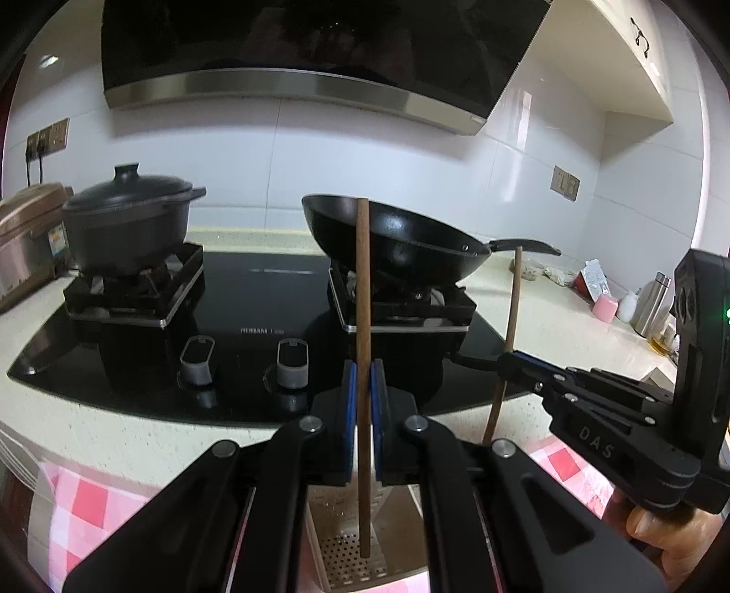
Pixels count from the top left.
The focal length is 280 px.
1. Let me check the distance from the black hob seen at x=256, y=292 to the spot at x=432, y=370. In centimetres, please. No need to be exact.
About 30 centimetres
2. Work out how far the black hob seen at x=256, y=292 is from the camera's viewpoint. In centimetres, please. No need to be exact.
About 44 centimetres
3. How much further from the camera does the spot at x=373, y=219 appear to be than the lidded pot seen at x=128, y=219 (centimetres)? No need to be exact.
About 29 centimetres
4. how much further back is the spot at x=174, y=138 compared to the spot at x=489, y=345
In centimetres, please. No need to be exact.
About 6 centimetres
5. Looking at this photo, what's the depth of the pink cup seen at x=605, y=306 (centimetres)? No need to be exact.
About 64 centimetres
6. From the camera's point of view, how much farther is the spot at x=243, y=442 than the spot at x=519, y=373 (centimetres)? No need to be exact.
About 6 centimetres
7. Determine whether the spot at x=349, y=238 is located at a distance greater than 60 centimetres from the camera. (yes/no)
No
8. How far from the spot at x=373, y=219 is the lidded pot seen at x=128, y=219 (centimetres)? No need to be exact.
About 43 centimetres
